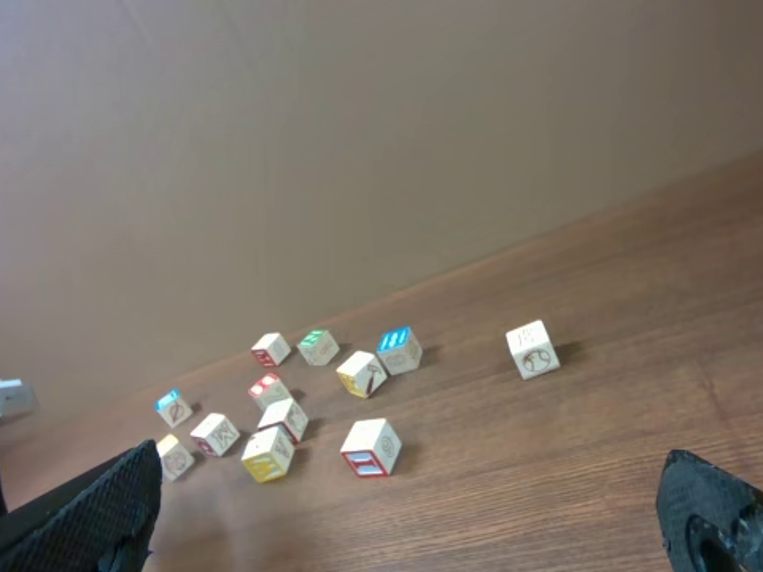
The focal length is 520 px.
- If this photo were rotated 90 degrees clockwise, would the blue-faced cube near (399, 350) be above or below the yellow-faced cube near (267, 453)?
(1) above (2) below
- (2)
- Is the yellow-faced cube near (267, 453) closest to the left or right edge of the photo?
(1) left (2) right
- (1)
